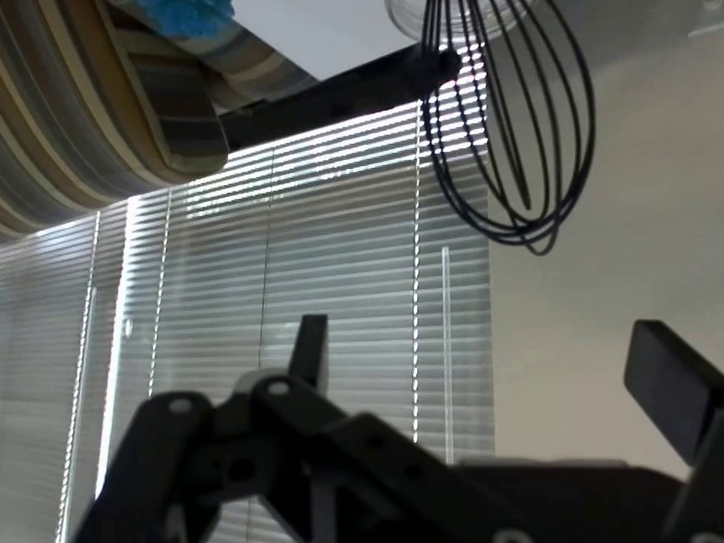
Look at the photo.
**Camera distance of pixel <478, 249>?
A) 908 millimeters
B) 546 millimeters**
A)

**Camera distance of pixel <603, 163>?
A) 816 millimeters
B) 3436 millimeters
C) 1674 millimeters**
A)

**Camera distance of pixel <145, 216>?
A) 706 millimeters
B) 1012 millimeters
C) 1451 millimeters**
C)

